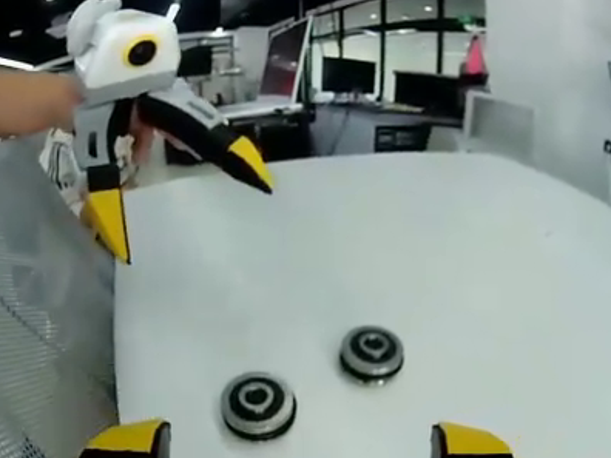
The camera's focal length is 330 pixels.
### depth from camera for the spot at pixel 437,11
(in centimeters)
Around 272.7 centimeters.

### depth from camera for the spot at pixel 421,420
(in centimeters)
Around 16.5 centimeters.

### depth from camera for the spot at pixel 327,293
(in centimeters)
Around 28.1 centimeters.

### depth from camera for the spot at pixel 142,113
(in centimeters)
Around 22.9 centimeters.

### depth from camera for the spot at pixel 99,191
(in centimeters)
Around 20.0 centimeters.

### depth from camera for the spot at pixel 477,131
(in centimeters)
Around 161.8 centimeters.

